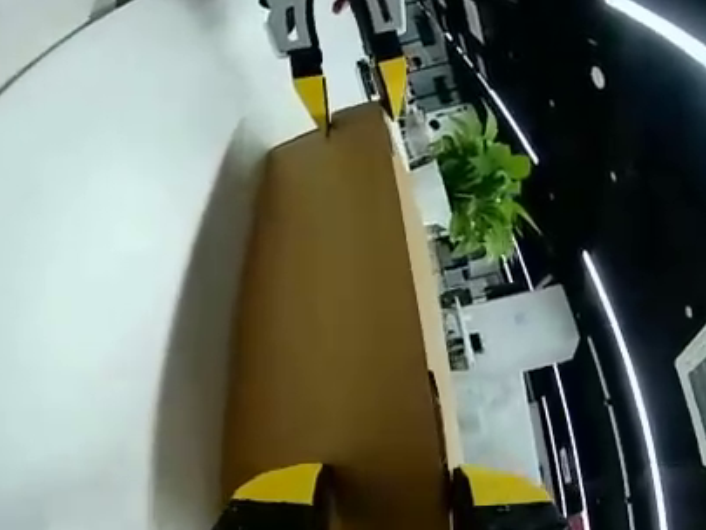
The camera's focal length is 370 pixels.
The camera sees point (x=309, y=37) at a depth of 22.5 centimeters.
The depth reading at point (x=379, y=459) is 11.2 centimeters.
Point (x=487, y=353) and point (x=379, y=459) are 534.9 centimeters apart.
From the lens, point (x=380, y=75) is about 24.7 centimeters away.
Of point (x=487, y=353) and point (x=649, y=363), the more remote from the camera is point (x=487, y=353).
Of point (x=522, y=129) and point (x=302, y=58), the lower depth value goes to point (x=302, y=58).
